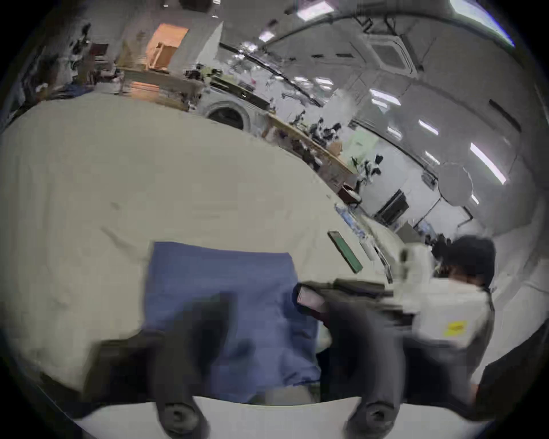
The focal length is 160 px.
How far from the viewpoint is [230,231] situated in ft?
0.936

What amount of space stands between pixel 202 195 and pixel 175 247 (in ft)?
0.473

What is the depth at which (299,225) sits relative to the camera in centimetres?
44.5

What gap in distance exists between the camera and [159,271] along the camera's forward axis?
160mm

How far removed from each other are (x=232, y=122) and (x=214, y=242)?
4.580 feet

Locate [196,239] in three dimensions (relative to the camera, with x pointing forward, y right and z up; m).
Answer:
(0.230, -0.121, -0.030)

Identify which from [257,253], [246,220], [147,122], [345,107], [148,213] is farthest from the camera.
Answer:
[345,107]

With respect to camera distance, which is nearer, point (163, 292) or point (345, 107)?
point (163, 292)

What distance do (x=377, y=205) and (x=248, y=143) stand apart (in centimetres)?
456.8

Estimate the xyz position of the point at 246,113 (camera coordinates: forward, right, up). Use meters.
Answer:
(1.216, -0.250, 0.934)

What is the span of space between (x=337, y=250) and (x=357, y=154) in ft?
16.651

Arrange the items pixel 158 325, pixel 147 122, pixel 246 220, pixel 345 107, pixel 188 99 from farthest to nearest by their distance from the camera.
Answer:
pixel 345 107
pixel 188 99
pixel 147 122
pixel 246 220
pixel 158 325

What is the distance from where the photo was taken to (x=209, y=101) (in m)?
1.027

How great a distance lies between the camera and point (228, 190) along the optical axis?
1.221 ft

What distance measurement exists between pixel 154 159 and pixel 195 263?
0.907 ft

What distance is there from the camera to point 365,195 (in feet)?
13.994

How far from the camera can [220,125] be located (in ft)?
2.675

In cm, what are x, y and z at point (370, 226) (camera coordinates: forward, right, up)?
(155.2, 102.4, -6.6)

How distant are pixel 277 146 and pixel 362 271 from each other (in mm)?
990

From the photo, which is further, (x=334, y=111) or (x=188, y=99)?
(x=334, y=111)

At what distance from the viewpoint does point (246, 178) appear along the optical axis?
471 mm

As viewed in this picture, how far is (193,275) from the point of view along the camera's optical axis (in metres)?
0.184

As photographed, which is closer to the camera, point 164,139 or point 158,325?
point 158,325
